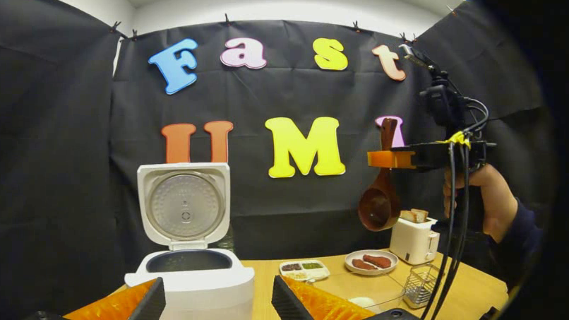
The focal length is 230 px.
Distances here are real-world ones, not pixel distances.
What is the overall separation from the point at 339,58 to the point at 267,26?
408 millimetres

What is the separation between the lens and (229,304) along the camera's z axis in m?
0.266

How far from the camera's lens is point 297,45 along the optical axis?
3.277 feet

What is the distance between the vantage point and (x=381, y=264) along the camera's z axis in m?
0.610

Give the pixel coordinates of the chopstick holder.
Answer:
(418, 285)

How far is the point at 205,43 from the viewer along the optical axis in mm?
944

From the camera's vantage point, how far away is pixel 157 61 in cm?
88.9

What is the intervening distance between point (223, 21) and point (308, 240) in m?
1.293

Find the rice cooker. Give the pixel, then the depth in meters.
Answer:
(198, 292), 0.245 meters

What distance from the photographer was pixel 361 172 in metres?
0.938

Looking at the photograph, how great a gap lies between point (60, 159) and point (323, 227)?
1.073 metres

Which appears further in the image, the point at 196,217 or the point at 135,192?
the point at 135,192

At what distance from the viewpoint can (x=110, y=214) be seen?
2.253 feet

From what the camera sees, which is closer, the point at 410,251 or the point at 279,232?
the point at 410,251

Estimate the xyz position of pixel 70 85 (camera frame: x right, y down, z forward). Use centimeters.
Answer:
(-79.6, -38.0, 54.1)

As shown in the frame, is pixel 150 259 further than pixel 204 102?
No

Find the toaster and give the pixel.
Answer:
(414, 239)

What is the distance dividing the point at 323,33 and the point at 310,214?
101.7cm

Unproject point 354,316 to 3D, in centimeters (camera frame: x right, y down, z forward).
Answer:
(4.2, 8.4, 8.3)

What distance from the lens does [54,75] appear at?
1.483ft
